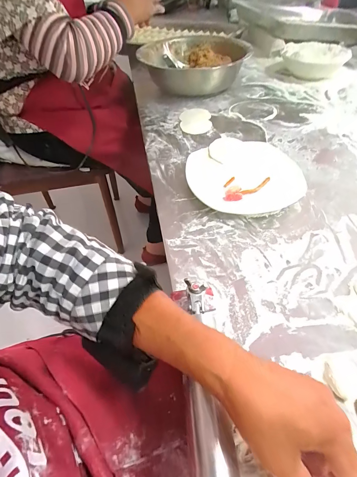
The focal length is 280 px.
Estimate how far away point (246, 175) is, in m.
0.453
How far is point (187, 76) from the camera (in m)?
0.732
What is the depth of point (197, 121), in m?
0.628
